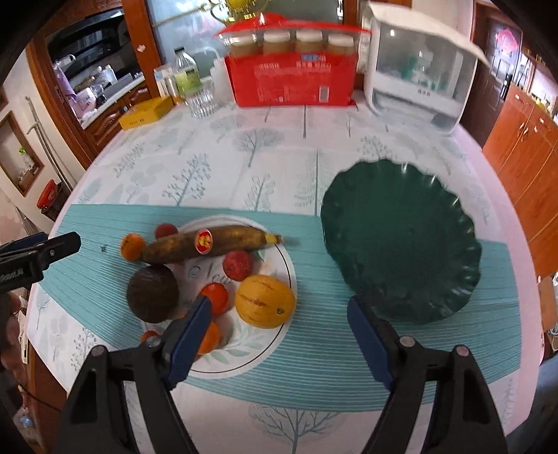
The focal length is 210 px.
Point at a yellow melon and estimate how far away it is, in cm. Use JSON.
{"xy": [264, 301], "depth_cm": 17.3}
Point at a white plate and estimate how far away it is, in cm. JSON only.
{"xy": [244, 344], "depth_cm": 20.0}
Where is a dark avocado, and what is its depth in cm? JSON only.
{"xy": [152, 293], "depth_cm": 18.1}
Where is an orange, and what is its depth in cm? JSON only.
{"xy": [132, 244], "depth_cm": 23.5}
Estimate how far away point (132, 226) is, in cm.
28.8
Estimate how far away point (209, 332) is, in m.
0.178
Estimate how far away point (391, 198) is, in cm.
27.0
